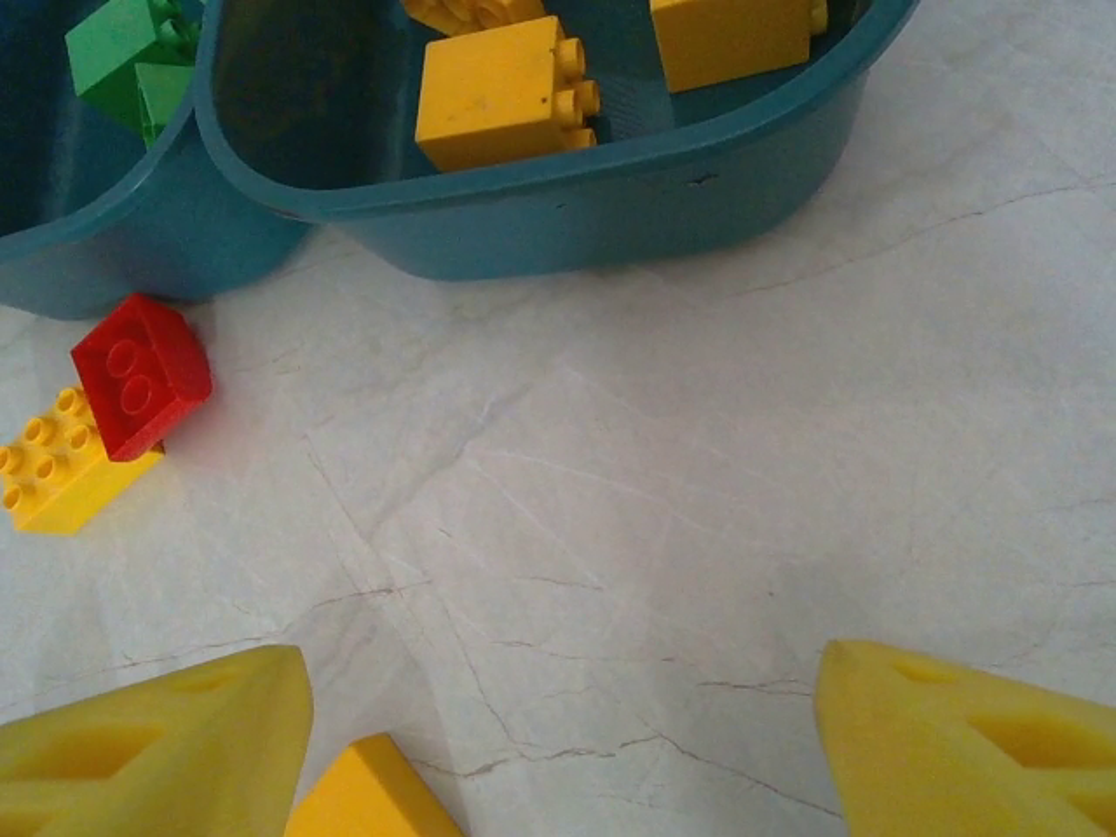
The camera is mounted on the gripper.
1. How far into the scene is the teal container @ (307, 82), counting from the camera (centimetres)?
19.6 centimetres.
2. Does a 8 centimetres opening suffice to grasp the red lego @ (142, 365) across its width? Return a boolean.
true
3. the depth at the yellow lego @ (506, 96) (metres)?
Approximately 0.176 metres.
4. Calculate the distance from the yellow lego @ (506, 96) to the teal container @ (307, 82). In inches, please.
Straight line: 2.5 inches.
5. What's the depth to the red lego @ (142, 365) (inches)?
It's about 8.6 inches away.
